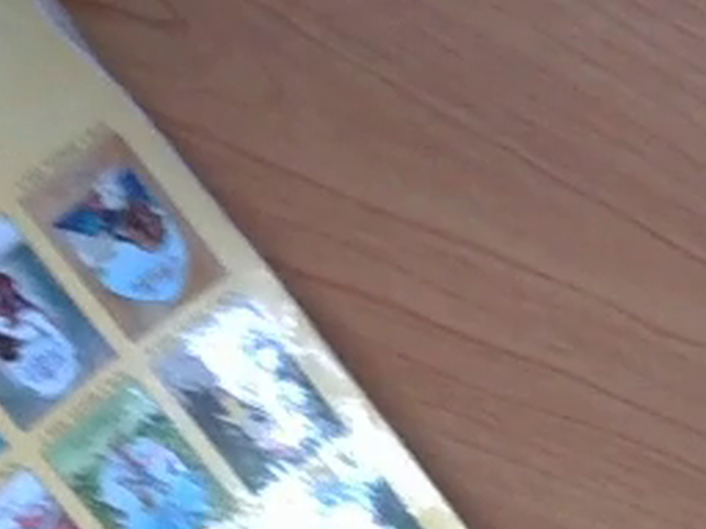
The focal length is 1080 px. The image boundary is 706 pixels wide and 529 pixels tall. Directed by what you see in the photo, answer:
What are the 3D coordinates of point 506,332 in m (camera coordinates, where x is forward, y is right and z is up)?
(0.230, 0.031, -0.014)

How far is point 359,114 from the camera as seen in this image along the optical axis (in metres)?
0.215

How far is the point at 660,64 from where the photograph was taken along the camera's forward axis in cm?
24.8

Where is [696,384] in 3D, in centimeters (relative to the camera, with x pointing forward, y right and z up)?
(25.1, 7.7, -2.7)

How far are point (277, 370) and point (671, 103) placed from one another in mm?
116

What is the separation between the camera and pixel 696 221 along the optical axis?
251mm

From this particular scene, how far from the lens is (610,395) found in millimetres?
241

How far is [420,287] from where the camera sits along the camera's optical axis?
22.1cm

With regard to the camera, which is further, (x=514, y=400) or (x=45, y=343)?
(x=514, y=400)

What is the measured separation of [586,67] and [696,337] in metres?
0.066

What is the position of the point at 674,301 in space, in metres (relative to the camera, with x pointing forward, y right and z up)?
(0.248, 0.071, -0.008)

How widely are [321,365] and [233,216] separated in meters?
0.034

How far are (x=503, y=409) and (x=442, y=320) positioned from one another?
0.023 metres

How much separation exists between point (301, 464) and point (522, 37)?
102mm

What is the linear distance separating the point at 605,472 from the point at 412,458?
0.060 m

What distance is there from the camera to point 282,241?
20.8cm

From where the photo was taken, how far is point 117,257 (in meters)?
0.183

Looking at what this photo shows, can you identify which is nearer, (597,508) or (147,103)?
(147,103)

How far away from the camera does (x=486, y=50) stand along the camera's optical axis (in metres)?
0.228

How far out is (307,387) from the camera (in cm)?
19.3
